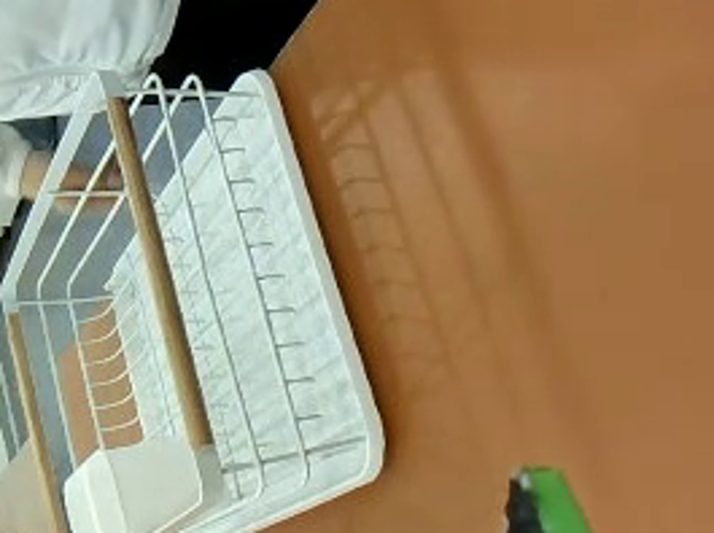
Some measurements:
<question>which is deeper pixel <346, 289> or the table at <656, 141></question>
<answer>pixel <346, 289></answer>
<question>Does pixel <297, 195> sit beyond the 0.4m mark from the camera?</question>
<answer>yep</answer>
